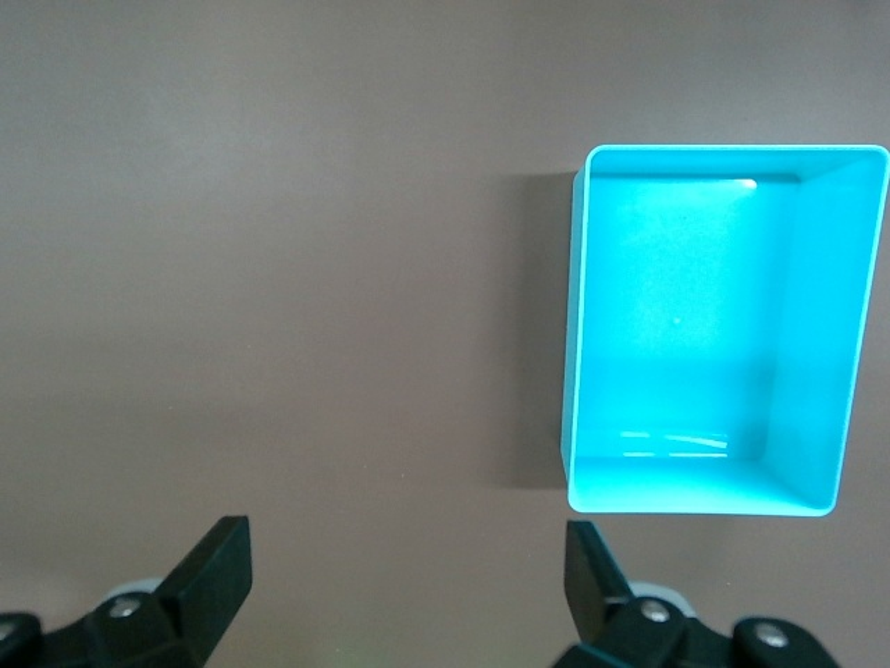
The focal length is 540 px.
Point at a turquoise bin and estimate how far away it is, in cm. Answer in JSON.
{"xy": [721, 267], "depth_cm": 54.1}
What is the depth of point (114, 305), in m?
0.57
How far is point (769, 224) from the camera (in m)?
0.53
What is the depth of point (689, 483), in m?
0.53
